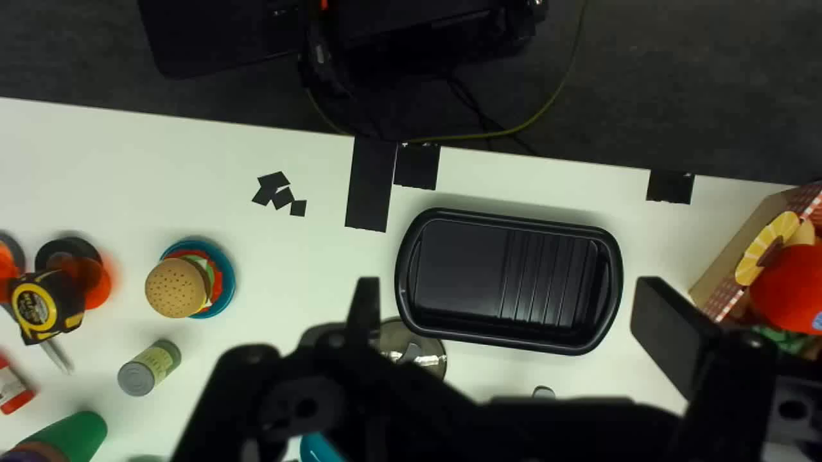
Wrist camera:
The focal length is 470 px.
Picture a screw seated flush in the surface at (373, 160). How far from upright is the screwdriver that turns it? 1 degree
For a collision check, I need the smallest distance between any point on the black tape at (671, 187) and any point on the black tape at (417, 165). 24 cm
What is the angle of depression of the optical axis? 79 degrees
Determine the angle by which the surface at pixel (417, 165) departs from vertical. 88 degrees
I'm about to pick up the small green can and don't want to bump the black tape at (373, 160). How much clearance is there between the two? 27 cm
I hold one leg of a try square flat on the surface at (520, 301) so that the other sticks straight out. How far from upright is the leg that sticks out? 1 degree
